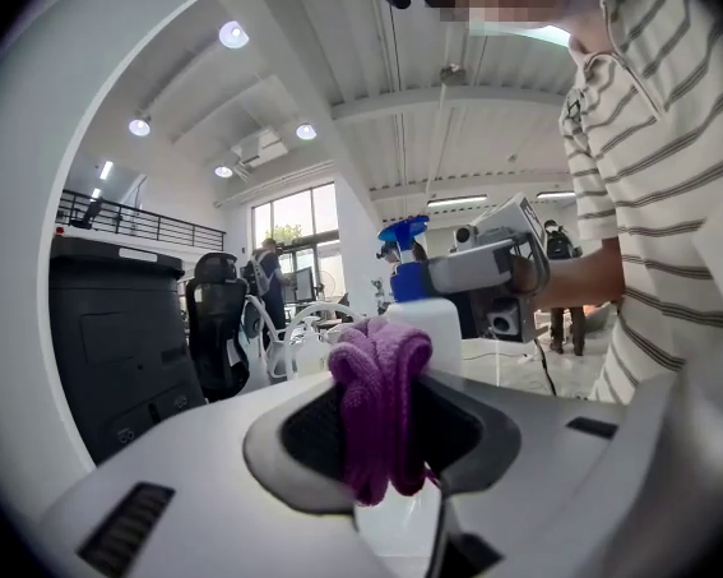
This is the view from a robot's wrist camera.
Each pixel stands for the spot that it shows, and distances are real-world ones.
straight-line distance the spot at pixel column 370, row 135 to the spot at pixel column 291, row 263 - 4.61 metres
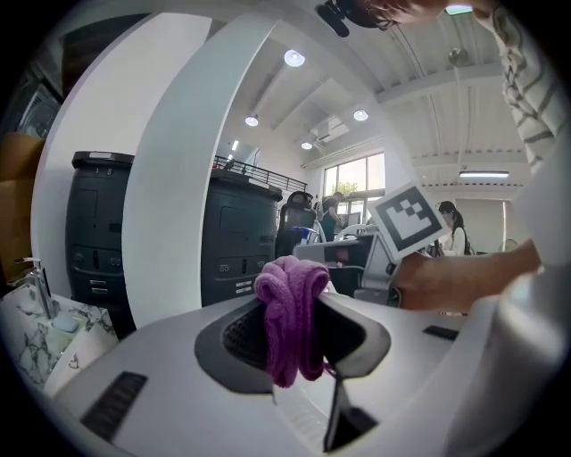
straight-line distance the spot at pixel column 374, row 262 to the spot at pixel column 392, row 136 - 5.77 metres
